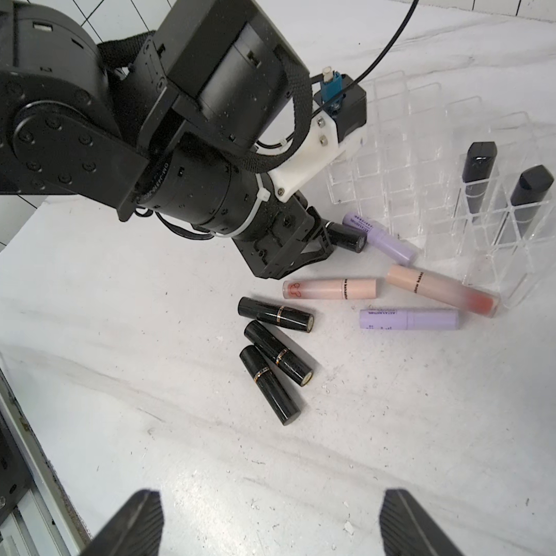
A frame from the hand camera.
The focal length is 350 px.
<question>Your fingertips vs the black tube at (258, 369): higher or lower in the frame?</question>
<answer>In the frame, the fingertips appear lower than the black tube at (258, 369).</answer>
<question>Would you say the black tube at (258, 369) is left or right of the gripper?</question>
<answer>Pretty sure it's left.</answer>
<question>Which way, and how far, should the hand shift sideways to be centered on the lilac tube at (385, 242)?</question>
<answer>About 11.0 cm right.</answer>
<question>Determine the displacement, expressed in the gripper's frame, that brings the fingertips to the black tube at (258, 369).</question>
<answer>It's 1.3 cm left, 10.8 cm down and 21.1 cm forward in the gripper's frame.</answer>
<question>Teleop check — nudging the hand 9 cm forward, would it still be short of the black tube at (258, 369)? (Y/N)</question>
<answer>Y</answer>
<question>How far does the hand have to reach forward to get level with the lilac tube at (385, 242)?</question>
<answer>Roughly 26.8 cm ahead of the tips.</answer>
